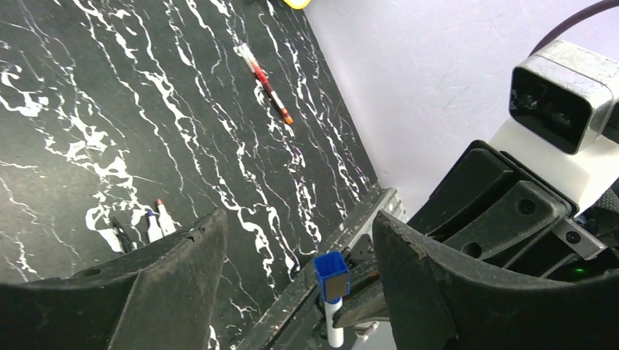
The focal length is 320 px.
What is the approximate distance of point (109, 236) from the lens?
0.293 m

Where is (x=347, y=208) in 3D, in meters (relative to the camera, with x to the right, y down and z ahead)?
(0.084, 0.058, 0.606)

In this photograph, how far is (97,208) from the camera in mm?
290

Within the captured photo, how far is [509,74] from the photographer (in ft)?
1.796

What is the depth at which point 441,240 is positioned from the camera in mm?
175

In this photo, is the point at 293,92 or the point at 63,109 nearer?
the point at 63,109

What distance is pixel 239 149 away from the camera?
436 millimetres

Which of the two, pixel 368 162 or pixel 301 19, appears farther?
pixel 368 162

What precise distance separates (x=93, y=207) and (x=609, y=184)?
373mm

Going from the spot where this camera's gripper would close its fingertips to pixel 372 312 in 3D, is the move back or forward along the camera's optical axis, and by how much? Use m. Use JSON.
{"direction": "forward", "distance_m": 0.020}

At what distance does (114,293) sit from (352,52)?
0.691 meters

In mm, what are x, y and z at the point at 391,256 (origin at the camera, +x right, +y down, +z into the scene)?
(32, 29, 115)

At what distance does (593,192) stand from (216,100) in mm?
393

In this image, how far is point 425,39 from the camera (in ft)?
1.938

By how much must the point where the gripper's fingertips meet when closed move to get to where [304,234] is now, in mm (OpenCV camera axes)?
(3, 71, 347)

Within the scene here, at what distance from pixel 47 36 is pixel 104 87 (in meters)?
0.061

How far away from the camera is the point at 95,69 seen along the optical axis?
317 millimetres

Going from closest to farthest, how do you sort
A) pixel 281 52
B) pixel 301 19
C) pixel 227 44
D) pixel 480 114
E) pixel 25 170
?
1. pixel 25 170
2. pixel 227 44
3. pixel 281 52
4. pixel 480 114
5. pixel 301 19

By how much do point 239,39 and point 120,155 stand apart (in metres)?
0.268

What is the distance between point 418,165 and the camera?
2.297 ft

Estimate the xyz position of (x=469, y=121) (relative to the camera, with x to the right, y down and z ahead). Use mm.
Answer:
(322, -110, 609)

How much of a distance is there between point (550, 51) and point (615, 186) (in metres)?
0.102

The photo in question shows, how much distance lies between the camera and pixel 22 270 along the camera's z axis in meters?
0.243

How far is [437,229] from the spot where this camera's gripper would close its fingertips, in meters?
0.080

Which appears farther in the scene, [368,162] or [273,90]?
[368,162]

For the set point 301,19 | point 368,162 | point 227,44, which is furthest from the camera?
point 368,162

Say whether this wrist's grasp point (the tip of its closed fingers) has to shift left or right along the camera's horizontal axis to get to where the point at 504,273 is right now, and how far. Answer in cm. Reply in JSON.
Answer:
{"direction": "right", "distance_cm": 5.0}
